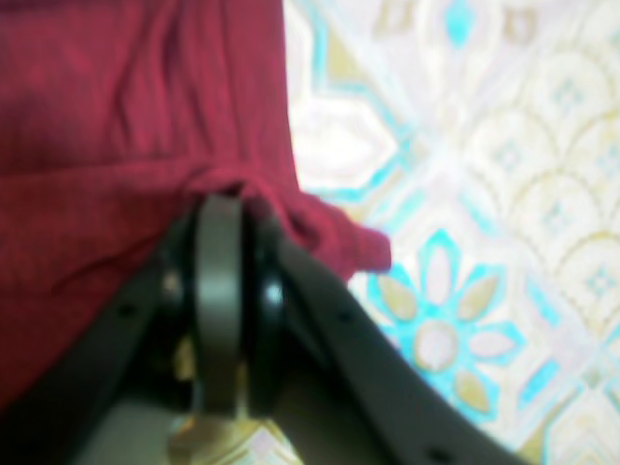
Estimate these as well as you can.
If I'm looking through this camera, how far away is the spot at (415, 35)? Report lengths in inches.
7

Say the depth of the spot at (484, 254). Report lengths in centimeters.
18

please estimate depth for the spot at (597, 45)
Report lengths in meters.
0.20

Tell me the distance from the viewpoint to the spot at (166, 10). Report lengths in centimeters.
14

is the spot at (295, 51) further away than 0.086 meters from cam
yes

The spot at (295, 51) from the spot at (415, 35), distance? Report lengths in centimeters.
4

